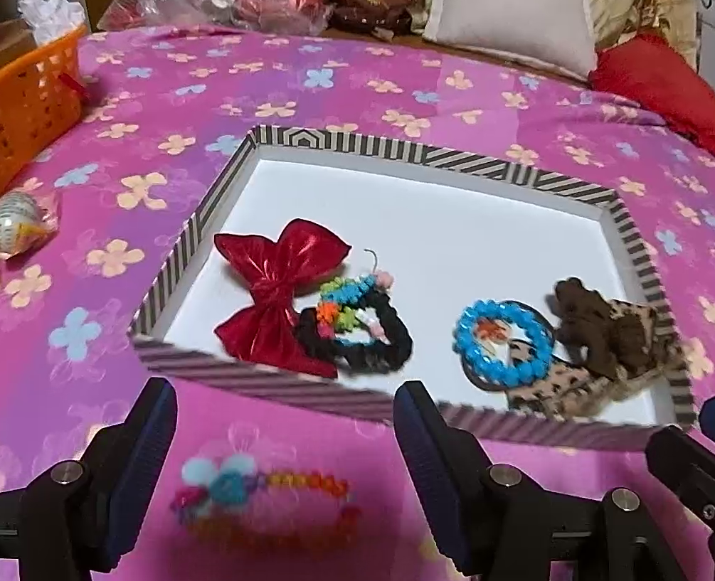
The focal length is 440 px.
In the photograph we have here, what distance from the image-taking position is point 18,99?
0.313m

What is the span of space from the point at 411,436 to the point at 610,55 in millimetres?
1055

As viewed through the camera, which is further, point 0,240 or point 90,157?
point 90,157

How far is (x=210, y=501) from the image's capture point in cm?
18.5

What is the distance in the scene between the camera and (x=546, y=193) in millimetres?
357

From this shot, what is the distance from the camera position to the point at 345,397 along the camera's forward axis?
0.205 m

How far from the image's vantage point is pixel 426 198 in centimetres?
35.5

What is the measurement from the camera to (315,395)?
20.9cm

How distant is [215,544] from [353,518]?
6.6cm

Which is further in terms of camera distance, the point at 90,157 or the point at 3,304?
the point at 90,157

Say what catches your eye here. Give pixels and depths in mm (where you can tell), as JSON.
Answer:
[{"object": "pink floral sheet", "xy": [361, 90], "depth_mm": 506}, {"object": "tray", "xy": [503, 172], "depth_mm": 352}, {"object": "bow", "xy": [282, 286], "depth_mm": 254}, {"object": "rainbow bracelet", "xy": [268, 506]}]

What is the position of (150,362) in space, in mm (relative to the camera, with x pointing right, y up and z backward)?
(-112, -40, -219)

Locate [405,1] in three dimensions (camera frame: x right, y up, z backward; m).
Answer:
(0.124, 0.591, -0.763)

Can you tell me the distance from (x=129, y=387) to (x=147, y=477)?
0.158 m

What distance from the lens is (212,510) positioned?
0.182 meters

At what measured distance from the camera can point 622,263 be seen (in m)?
0.318

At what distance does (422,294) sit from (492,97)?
382 mm

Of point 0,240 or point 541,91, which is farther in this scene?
point 541,91
